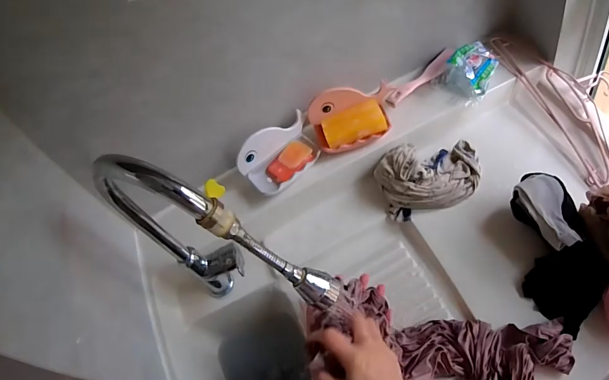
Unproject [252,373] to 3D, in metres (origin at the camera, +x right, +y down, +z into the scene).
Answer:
(-0.106, 0.346, 0.682)

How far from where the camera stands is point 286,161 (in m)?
0.675

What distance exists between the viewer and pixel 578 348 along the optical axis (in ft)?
1.395

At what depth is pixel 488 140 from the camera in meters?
0.651

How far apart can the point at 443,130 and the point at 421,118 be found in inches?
1.81

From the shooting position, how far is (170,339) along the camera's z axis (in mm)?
605

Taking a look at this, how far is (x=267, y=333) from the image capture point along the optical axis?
688 millimetres

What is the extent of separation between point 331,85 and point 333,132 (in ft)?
0.280

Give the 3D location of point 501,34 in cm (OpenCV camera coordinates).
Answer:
(40.5, -33.6, 70.1)

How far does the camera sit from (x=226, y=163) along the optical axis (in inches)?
27.09

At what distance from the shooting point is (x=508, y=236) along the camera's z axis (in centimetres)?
55.3

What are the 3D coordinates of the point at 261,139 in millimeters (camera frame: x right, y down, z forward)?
(-73, -86, 659)

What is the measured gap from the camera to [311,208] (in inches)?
26.66

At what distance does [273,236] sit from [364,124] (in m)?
0.249

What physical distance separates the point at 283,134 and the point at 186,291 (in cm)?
34.8

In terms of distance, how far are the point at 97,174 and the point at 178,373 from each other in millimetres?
359

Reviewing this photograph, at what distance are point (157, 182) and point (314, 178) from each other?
34.6 centimetres

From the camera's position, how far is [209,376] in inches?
25.65
